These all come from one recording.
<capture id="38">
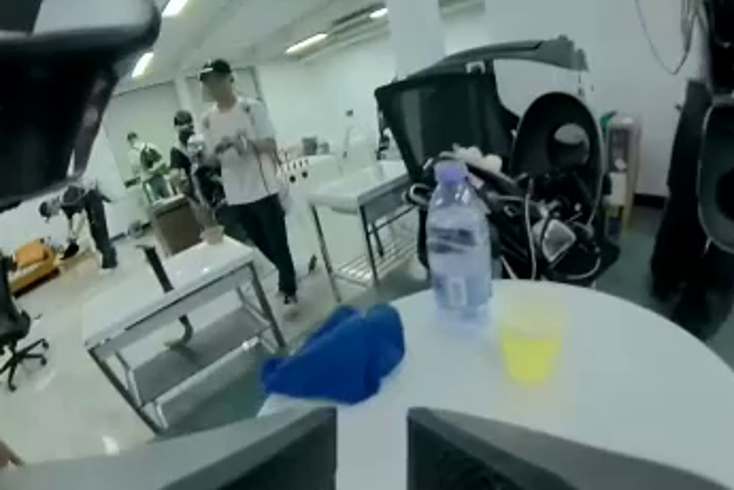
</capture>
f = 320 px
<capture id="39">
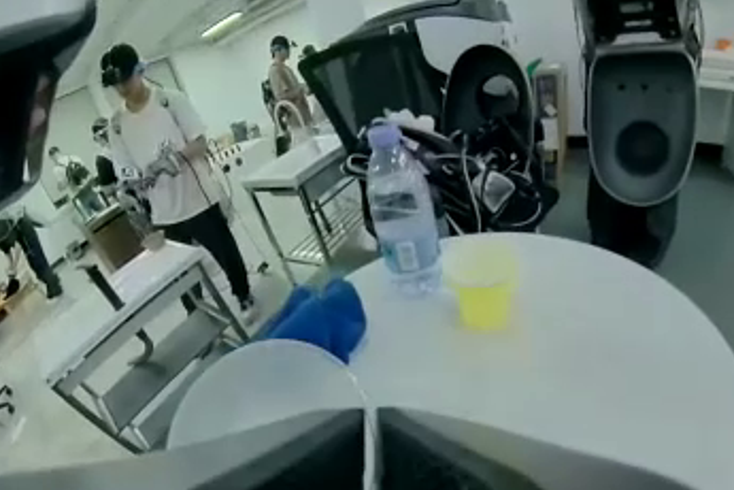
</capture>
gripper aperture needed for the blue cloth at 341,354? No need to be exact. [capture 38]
9 cm.

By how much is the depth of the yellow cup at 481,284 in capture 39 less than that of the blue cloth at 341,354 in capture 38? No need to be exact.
4 cm.

